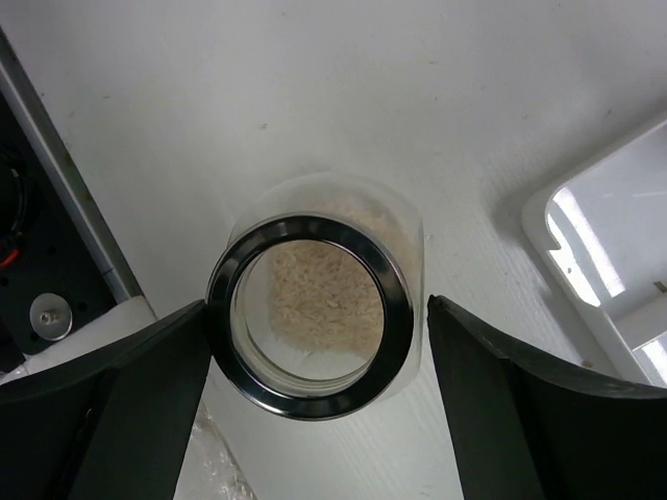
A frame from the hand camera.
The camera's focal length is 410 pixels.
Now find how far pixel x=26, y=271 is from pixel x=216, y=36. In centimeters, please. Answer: 18.2 cm
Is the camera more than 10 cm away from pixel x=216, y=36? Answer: yep
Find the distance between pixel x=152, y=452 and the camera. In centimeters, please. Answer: 9.9 cm
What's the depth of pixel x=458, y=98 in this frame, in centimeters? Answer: 21.7 cm
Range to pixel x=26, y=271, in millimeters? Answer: 250 mm
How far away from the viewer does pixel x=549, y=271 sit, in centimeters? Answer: 21.5 cm
